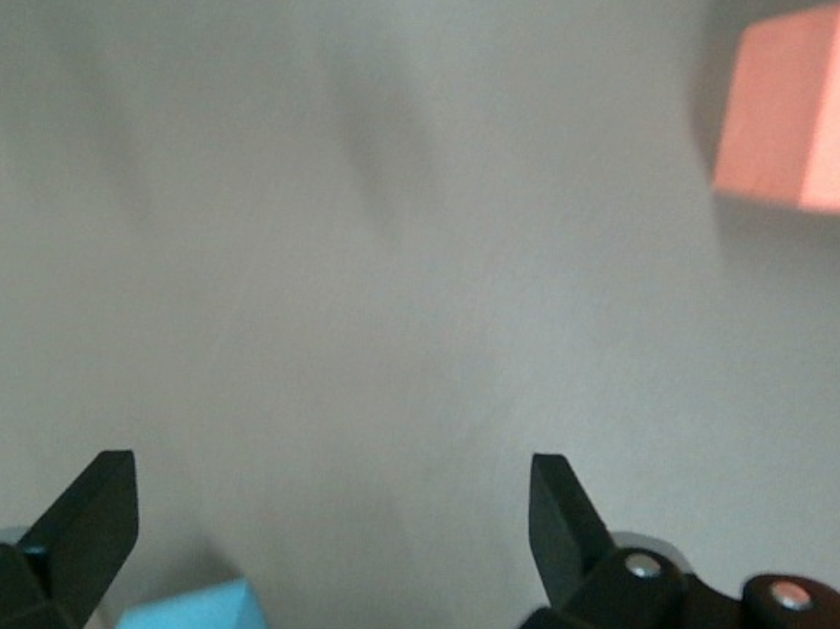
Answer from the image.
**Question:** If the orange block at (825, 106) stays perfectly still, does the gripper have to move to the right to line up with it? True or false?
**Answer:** True.

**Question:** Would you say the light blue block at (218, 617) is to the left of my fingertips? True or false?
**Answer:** True.

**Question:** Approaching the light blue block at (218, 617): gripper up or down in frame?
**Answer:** down

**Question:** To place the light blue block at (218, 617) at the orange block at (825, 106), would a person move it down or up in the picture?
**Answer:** up

